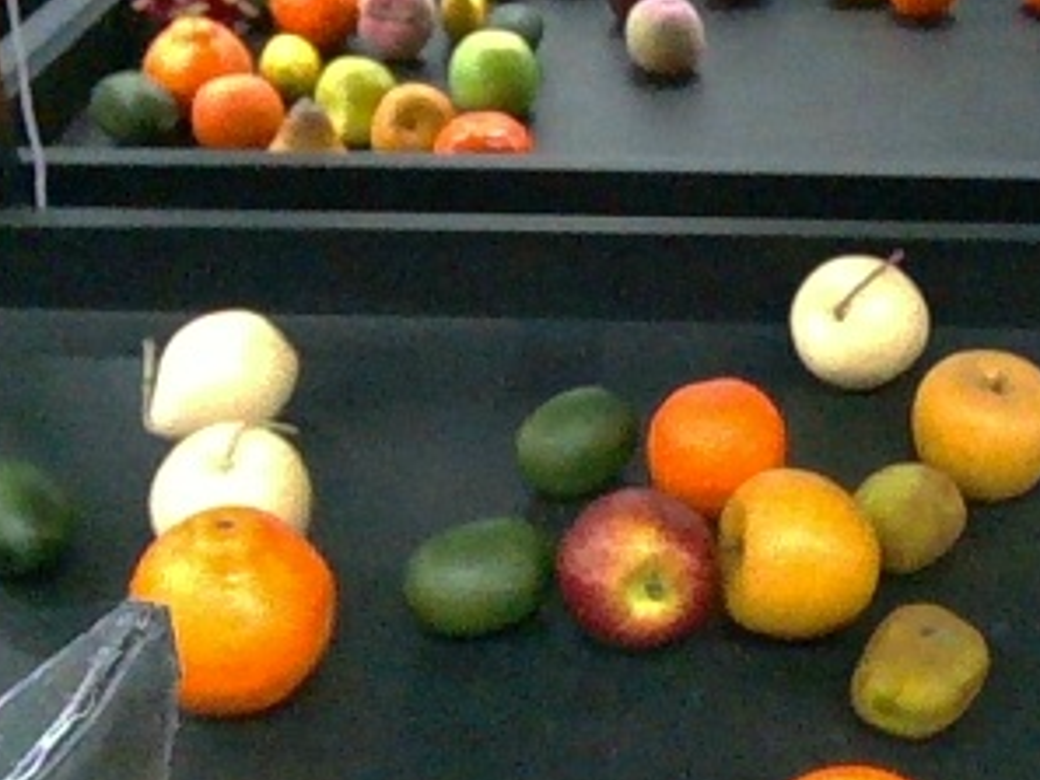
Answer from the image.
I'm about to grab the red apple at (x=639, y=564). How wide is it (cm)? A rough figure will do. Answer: 8cm.
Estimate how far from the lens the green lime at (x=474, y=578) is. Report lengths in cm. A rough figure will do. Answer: 71cm.
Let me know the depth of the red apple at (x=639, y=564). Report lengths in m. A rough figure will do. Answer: 0.70m.
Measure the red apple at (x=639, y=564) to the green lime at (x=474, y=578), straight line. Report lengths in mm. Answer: 84mm.
